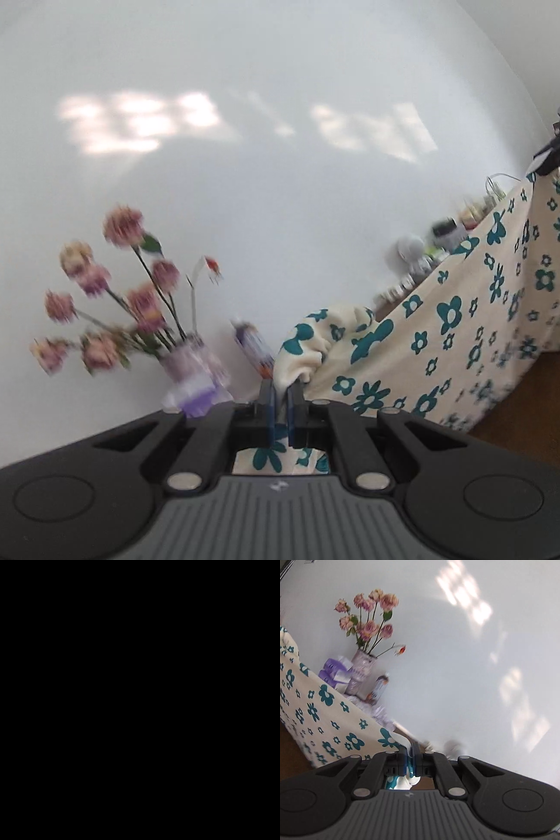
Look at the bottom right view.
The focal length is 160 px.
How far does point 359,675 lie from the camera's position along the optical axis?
2.633 feet

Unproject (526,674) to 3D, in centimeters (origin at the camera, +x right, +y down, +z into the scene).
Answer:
(54.6, -13.5, 70.0)

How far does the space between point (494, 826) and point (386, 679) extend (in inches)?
32.74

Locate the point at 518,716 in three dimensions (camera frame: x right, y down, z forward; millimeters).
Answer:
(505, 79, 721)

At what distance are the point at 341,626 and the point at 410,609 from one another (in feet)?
1.317

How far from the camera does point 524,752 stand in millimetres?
713

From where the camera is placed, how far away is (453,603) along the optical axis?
2.530ft

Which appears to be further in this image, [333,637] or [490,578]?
[333,637]

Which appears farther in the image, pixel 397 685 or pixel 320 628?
pixel 320 628

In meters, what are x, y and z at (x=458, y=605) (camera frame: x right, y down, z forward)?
(0.216, -0.515, 0.765)

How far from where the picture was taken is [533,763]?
0.697 metres

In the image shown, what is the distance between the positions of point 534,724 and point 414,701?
670mm

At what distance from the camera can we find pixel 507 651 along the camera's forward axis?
71.9 cm

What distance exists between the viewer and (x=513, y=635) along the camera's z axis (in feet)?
2.306

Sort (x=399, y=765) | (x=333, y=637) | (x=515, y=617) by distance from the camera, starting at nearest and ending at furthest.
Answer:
(x=399, y=765) → (x=515, y=617) → (x=333, y=637)

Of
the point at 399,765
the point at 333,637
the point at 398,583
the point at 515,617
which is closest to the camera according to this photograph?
the point at 399,765

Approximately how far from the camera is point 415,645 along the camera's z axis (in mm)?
833

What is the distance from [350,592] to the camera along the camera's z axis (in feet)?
3.049

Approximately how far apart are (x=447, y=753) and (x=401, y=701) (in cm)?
37.4

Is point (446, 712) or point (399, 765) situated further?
point (446, 712)

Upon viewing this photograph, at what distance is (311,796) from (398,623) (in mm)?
939

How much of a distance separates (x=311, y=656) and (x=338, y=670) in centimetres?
64.3

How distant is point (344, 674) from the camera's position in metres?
0.697
